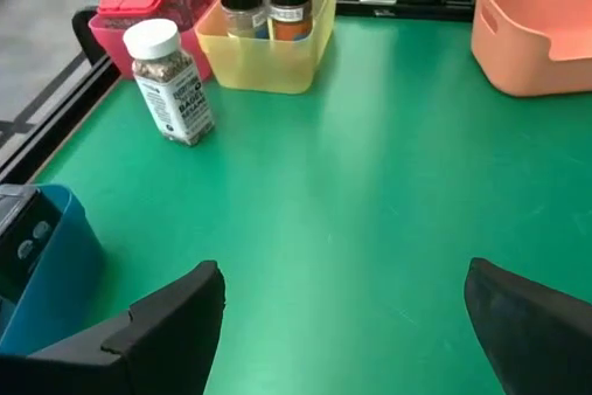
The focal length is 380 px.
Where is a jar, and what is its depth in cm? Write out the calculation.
Position in the image: (164, 69)
Edge pixels: (142, 94), (196, 70)
Apparent span = sqrt((196 - 142)**2 + (94 - 70)**2) = 59 px
Actual span ~ 5.4 cm
Depth = focal length * actual span / apparent span = 380 * 5.4 / 59 = 34.8 cm
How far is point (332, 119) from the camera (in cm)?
39.8
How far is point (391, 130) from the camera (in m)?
0.383
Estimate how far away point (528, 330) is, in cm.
7.9
